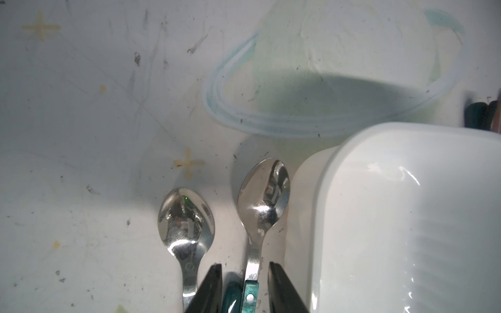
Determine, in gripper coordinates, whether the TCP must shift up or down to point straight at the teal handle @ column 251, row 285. down
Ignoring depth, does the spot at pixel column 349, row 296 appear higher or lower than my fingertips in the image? lower
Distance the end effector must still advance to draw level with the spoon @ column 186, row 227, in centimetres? about 4 centimetres
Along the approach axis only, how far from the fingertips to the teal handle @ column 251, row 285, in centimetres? about 3 centimetres
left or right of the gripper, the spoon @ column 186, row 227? left
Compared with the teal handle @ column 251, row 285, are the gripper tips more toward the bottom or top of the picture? top
